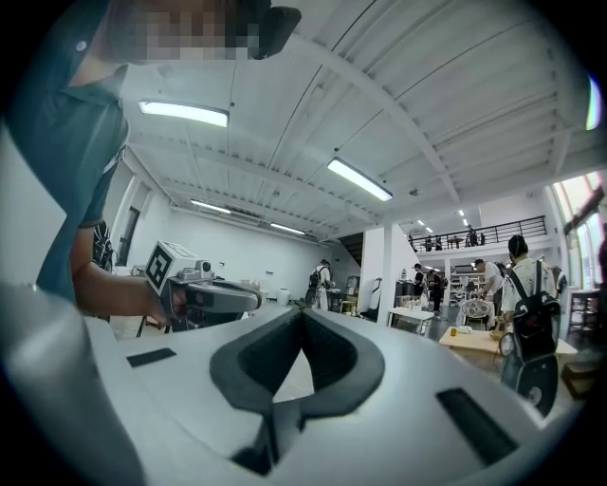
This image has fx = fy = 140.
Query: For this image, determine the depth of the spot at (243, 230). (Unit: feet) Reply in plain English.
Result: Maybe 14.8 feet.
Query: In terms of distance to the camera, which is greater: the spot at (240, 170) or the spot at (301, 178)? Reply in plain English.
Result: I'd go with the spot at (301, 178).
Query: What's the z-distance of the spot at (259, 179) from the camera? (Unit: feet) Reply in plain English.
Result: About 8.5 feet from the camera.
Query: Give me the depth of the spot at (215, 221). (Unit: feet) Reply in plain English.
Result: 13.9 feet from the camera.
